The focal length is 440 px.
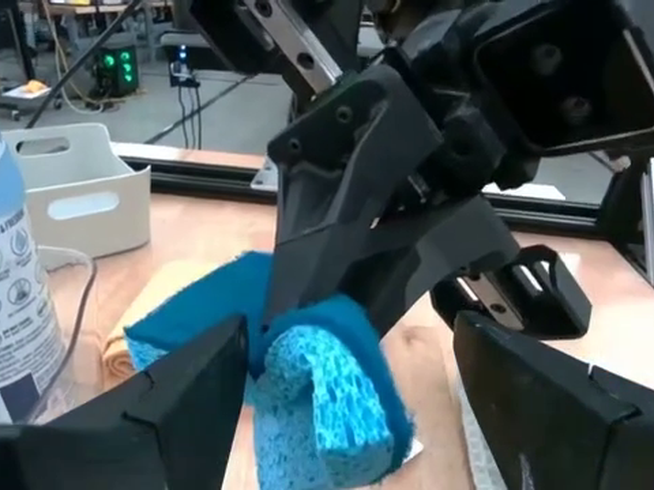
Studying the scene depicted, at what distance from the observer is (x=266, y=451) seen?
0.340ft

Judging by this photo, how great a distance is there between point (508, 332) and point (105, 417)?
0.250ft

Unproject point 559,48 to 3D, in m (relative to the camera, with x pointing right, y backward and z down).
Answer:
(0.064, -0.124, -0.054)

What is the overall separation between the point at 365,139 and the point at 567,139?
2.67 inches

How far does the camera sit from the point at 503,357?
85 mm

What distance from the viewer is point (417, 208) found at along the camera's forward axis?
0.151m

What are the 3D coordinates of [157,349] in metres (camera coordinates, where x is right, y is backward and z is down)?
(-0.043, -0.110, 0.026)

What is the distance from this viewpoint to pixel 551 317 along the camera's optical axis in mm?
172

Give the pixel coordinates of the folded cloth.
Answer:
(311,381)

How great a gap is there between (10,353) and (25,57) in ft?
15.037

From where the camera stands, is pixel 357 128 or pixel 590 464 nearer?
pixel 590 464

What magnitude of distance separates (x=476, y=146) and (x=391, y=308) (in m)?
0.057

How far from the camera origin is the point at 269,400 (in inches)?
3.93

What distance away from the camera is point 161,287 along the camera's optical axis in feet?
1.106

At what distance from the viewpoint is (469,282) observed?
17.7 centimetres

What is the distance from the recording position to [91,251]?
406mm

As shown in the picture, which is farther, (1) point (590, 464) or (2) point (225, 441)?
(2) point (225, 441)
